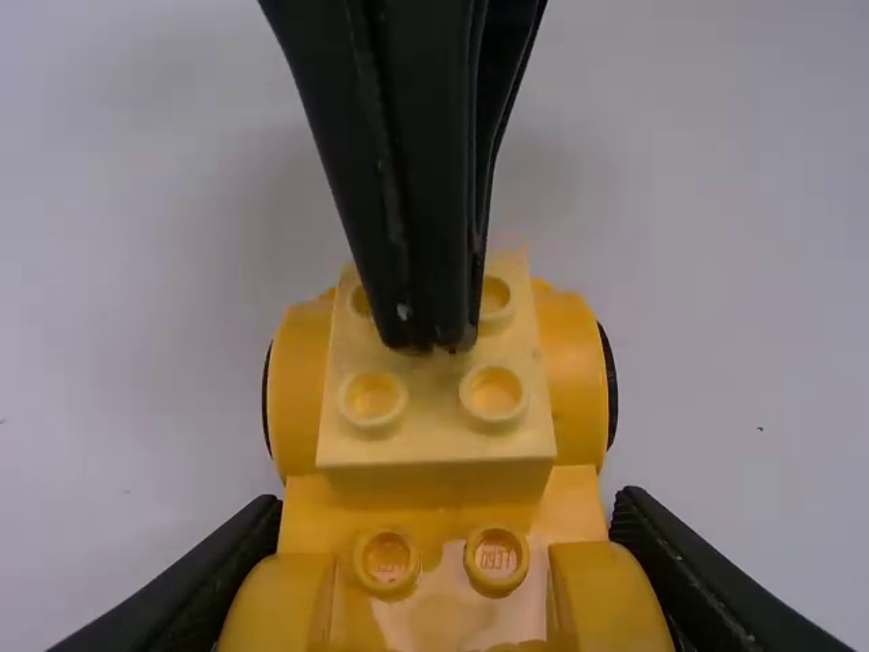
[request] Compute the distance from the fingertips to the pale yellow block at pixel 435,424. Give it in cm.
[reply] Something like 3.4 cm.
